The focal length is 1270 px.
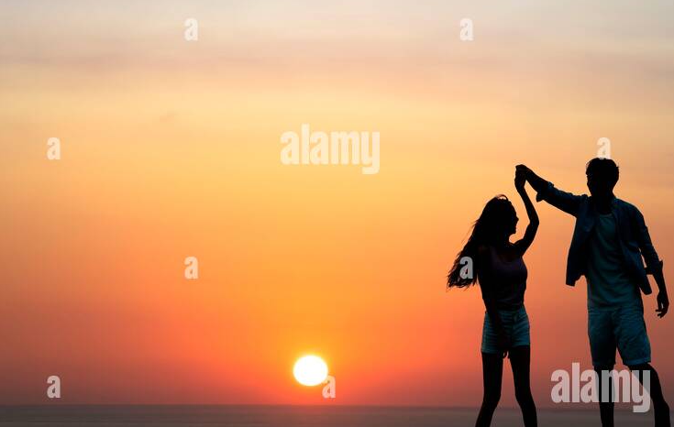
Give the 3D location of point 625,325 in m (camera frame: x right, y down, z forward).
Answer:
(2.56, 0.99, 11.30)

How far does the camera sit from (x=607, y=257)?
449 inches

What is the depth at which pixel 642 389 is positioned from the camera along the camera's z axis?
11.3 metres

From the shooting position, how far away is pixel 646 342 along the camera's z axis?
11262 mm

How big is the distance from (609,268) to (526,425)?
1.64m

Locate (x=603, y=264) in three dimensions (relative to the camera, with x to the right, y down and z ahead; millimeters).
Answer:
(2391, 456, 11428)

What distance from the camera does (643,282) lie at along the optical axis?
11.4m

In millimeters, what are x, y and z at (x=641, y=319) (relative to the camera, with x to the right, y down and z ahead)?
(2706, 941, 11344)

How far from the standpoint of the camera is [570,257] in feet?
37.9

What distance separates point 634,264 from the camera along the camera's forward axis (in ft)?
37.0

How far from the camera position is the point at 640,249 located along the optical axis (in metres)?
11.3

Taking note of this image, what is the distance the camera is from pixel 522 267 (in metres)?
11.6

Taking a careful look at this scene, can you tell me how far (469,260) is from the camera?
11680 mm
